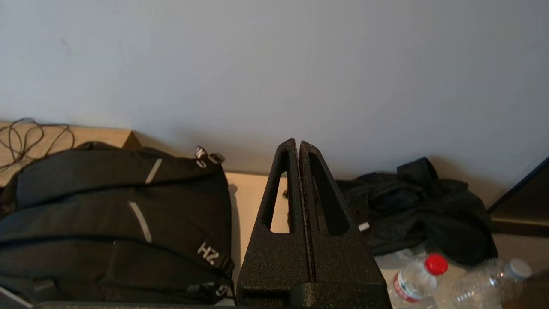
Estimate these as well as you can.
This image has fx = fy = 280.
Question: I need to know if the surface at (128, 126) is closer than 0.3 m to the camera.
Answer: nope

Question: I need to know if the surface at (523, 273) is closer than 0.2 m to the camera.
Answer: nope

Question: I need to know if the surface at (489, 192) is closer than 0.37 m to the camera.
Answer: nope

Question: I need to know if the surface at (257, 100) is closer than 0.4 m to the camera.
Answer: nope

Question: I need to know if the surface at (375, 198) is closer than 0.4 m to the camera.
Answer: nope

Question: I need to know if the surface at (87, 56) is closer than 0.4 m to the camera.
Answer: nope

